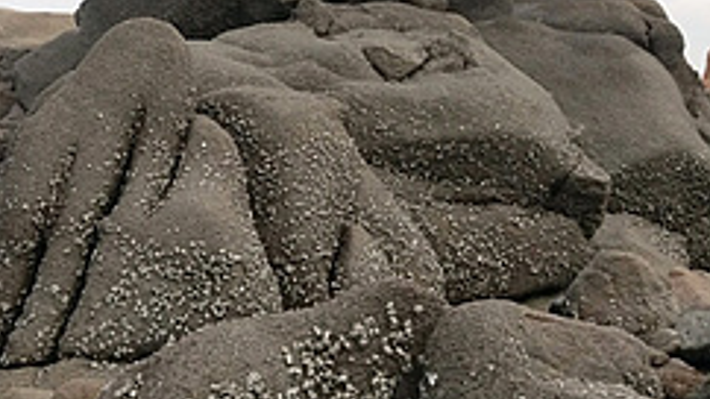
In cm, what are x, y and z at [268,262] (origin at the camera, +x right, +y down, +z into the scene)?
(-61, 44, 997)

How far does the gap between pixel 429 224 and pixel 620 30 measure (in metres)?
6.47

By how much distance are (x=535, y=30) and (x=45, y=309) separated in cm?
832

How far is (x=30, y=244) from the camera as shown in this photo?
1006cm

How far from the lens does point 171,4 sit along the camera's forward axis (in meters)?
15.1

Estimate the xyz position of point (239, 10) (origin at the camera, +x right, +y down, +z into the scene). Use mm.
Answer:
(-1238, -2023, 15024)

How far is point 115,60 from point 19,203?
1580 mm

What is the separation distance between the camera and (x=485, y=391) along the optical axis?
6.38 metres

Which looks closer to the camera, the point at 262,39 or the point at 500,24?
the point at 262,39

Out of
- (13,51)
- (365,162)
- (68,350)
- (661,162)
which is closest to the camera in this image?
(68,350)

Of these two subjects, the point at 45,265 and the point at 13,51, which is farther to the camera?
the point at 13,51

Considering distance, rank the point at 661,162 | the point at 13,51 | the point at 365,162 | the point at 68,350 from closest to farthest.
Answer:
the point at 68,350 → the point at 365,162 → the point at 661,162 → the point at 13,51

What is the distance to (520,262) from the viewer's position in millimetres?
12272

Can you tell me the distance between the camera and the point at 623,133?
1497cm

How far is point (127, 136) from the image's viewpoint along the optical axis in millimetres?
10788

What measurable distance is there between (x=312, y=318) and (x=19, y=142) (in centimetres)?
454

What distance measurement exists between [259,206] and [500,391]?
4.47 meters

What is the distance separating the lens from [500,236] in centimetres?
1220

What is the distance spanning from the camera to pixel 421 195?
12.1m

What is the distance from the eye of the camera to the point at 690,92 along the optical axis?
59.8 ft

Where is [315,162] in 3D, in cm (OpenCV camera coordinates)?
(-31, -28, 1087)

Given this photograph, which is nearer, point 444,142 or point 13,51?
point 444,142

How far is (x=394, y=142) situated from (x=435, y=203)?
636mm
